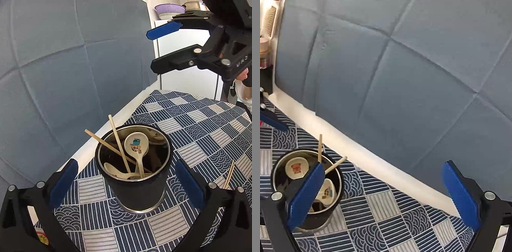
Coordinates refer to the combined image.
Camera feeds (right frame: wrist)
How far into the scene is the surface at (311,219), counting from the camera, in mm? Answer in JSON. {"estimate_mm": 166}
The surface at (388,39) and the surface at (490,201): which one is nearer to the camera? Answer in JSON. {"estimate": "surface at (490,201)"}
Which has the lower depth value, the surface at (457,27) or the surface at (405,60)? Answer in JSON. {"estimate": "surface at (457,27)"}
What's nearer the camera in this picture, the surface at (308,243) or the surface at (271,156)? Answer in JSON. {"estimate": "surface at (308,243)"}
